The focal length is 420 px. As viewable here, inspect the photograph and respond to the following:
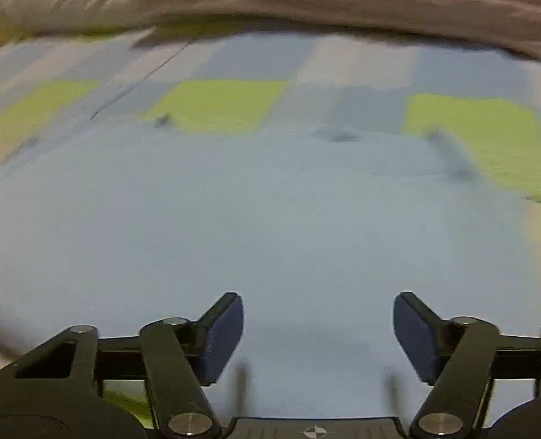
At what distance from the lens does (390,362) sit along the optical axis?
0.640ft

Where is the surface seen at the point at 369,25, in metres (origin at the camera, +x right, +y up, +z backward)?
(0.140, 0.280, -0.553)

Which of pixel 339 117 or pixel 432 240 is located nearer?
pixel 432 240

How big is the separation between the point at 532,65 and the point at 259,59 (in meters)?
0.369

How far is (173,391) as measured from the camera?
6.9 centimetres

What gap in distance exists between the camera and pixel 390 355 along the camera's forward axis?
0.650 feet

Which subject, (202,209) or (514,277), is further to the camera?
(202,209)

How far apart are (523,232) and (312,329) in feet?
0.529

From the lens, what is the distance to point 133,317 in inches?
9.02

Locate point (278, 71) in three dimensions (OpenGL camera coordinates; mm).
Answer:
(8, 183, -502)

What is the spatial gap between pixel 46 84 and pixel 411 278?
638 millimetres

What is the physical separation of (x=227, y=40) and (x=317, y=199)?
0.426 meters

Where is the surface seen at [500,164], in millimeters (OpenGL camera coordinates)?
(194, 45, -318)

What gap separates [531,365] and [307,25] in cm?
63.0

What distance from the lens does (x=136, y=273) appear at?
25.6 cm

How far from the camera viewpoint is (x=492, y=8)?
0.449 meters

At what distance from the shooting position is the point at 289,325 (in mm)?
222

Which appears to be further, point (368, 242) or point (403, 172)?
point (403, 172)

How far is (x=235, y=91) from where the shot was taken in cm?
47.9

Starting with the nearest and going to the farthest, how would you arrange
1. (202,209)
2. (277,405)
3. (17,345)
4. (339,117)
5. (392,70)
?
(277,405), (17,345), (202,209), (339,117), (392,70)

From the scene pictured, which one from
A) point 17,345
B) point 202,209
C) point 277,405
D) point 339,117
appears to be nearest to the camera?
point 277,405

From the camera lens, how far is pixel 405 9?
503 millimetres

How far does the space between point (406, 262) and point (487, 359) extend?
0.575 feet
